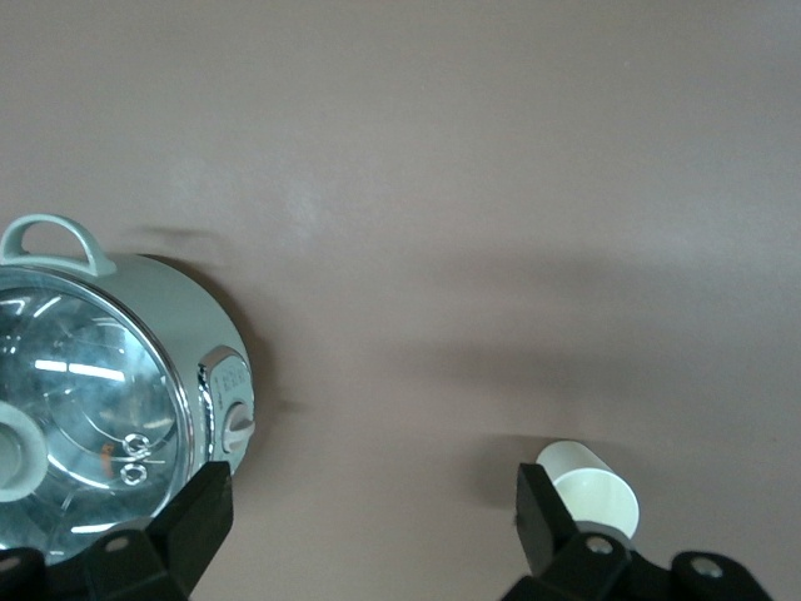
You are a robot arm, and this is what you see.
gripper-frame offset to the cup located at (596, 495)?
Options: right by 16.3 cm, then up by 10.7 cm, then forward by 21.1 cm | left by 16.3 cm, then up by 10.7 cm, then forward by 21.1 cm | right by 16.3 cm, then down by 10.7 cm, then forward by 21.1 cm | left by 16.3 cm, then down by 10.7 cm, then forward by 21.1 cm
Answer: right by 16.3 cm, then down by 10.7 cm, then forward by 21.1 cm
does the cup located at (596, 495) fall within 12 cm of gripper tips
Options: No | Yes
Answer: No
